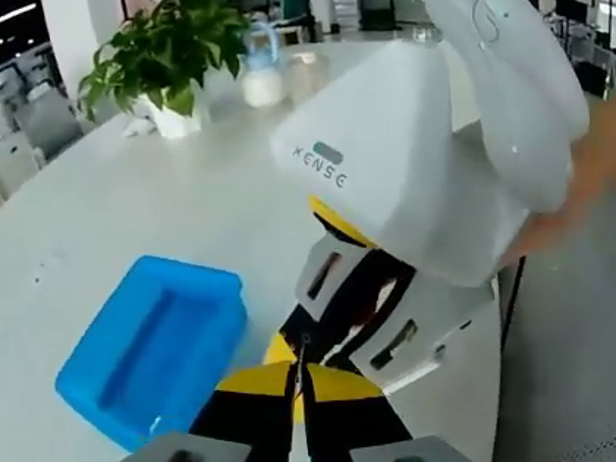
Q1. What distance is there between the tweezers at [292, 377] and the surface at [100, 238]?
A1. 44.2 cm

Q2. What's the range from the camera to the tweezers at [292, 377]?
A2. 10.0 cm

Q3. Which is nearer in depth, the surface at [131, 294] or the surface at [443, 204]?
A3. the surface at [443, 204]

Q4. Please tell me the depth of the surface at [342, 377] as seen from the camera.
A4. 9.8 cm

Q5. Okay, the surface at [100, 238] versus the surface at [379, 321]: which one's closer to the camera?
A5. the surface at [379, 321]

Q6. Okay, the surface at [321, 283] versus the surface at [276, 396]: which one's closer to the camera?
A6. the surface at [276, 396]

